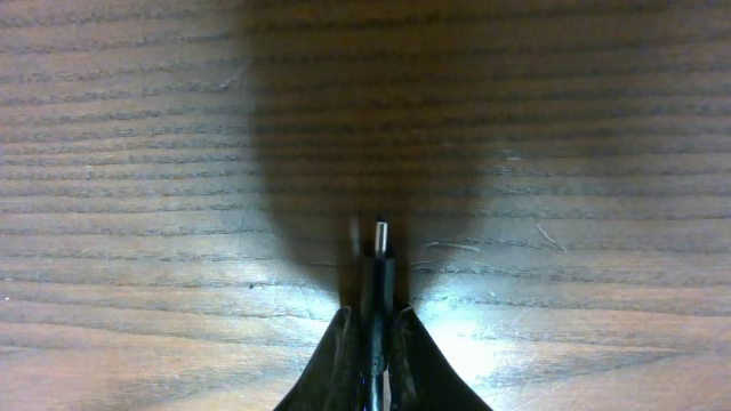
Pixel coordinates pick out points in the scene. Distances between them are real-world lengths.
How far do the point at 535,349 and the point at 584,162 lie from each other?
0.053m

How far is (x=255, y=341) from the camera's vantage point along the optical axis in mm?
106

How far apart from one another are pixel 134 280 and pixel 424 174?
82 millimetres

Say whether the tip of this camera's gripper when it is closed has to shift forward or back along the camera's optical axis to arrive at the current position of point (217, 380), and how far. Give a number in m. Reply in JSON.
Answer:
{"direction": "forward", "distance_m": 0.021}

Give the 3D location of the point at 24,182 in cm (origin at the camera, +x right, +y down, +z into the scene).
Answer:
(-8.0, -0.5, 8.7)

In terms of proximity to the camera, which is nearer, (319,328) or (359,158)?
(359,158)

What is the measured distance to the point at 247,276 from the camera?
0.095 metres

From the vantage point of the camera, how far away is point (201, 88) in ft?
0.240

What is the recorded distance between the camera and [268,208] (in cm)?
8.5

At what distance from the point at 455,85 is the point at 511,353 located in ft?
0.242

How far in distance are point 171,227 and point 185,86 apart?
1.39 inches

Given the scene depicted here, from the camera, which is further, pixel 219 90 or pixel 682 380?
pixel 682 380

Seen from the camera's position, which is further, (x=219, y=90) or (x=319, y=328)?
(x=319, y=328)

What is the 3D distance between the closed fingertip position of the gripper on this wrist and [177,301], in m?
0.051

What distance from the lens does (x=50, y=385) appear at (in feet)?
0.407

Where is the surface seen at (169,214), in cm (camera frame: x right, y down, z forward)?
(-4.6, 0.2, 8.8)

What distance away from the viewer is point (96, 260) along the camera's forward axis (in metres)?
0.097

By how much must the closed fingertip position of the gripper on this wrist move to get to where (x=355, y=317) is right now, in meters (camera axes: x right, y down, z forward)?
(-0.001, -0.006, 0.000)

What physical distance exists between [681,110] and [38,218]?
0.144m

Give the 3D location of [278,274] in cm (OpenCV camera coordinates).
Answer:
(-2.1, 1.8, 9.3)

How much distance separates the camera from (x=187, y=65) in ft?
0.234

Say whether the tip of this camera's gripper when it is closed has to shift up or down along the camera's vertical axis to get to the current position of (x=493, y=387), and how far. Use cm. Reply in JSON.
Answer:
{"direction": "down", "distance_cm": 1.8}

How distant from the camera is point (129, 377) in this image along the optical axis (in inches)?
4.67

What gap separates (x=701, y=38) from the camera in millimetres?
62

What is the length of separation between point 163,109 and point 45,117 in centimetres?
2.8
